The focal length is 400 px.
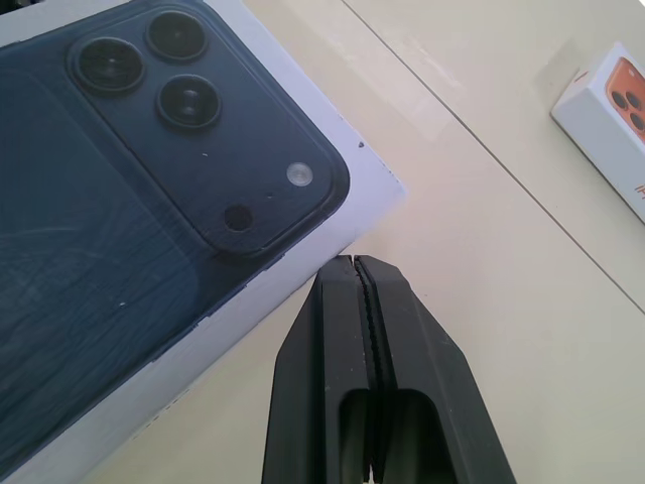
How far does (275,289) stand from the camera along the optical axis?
89mm

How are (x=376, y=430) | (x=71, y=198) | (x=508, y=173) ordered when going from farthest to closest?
1. (x=508, y=173)
2. (x=71, y=198)
3. (x=376, y=430)

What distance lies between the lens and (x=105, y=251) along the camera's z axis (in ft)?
0.277

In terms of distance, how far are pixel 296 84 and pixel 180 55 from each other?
0.104ft

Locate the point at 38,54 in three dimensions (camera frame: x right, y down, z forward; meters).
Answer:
(-0.067, -0.045, 0.095)

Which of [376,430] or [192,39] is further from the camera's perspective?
[192,39]

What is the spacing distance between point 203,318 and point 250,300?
1.1 cm

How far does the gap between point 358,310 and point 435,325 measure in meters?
0.014

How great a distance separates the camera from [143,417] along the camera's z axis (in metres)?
0.076

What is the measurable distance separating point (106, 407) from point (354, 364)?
0.050 metres

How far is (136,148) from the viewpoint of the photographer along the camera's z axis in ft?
0.308

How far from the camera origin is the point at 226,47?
10.9cm

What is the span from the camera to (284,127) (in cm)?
10.6

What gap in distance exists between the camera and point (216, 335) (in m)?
0.084

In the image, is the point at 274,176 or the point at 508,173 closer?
the point at 274,176

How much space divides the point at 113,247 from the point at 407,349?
2.53 inches

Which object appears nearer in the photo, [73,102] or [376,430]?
[376,430]

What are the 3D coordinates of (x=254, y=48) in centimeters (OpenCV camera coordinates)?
(-1.8, -5.5, 11.3)

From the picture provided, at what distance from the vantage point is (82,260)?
0.083 meters

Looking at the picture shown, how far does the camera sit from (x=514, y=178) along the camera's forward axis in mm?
226

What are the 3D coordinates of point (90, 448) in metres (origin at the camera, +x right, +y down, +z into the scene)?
(-0.042, 0.038, 0.072)

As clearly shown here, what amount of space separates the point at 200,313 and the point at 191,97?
5.5cm

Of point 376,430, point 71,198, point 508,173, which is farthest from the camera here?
point 508,173
